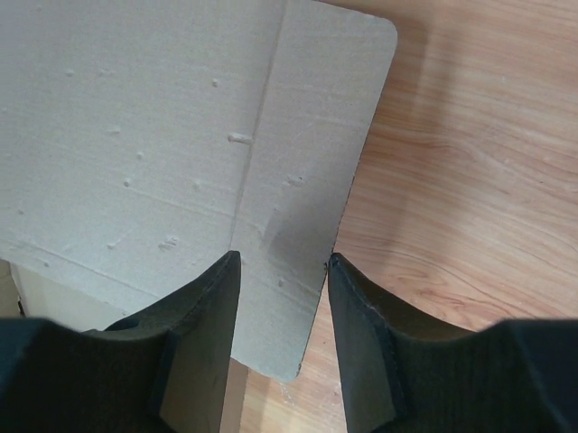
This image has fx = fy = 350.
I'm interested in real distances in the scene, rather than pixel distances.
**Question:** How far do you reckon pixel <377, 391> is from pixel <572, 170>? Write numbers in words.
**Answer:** One hundred forty-one millimetres.

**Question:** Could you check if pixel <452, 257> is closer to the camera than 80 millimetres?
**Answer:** No.

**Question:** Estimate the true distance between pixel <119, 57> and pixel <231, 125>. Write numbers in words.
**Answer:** Seventy-one millimetres.

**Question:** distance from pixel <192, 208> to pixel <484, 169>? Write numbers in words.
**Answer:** One hundred thirty-seven millimetres.

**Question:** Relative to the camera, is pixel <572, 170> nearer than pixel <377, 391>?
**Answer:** No.

